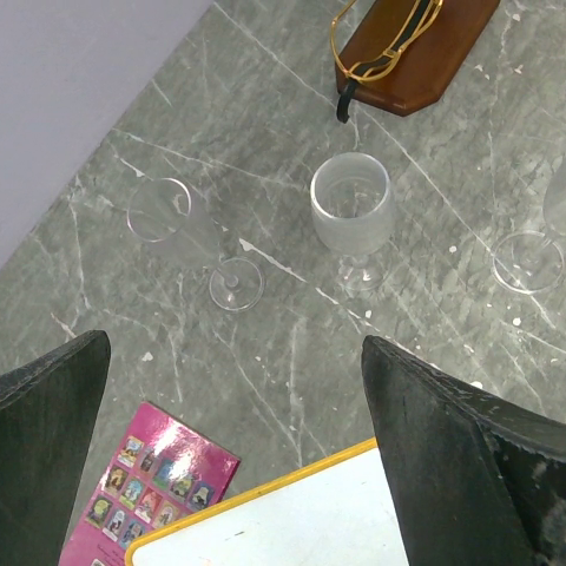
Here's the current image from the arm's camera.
Q1. Which direction in the picture, left or right, would the pink booklet seen at column 166, row 472 travel if it were pushed directly toward the gripper?
A1. right

Q2. If the goal is to get the pink booklet seen at column 166, row 472 nearer the photo's vertical midline, should I tap its right or left side?
A2. left

